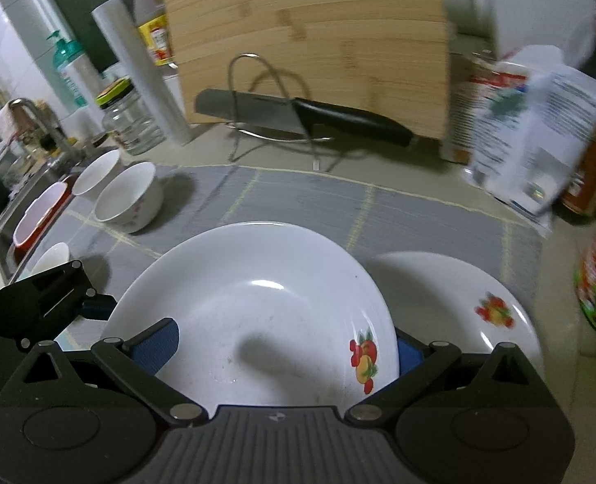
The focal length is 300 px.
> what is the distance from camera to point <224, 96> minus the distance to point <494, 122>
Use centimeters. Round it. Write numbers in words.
Thirteen centimetres
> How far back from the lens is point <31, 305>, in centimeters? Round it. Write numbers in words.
Eighteen centimetres
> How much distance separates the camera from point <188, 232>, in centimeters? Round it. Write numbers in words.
Thirty-four centimetres
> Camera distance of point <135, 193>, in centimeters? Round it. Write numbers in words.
Forty-one centimetres
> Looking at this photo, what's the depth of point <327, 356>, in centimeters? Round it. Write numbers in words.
Thirteen centimetres
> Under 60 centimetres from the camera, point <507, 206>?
Yep
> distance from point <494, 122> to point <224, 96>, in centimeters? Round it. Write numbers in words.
Thirty-one centimetres
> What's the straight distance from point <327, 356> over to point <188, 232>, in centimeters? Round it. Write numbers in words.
Twenty-seven centimetres
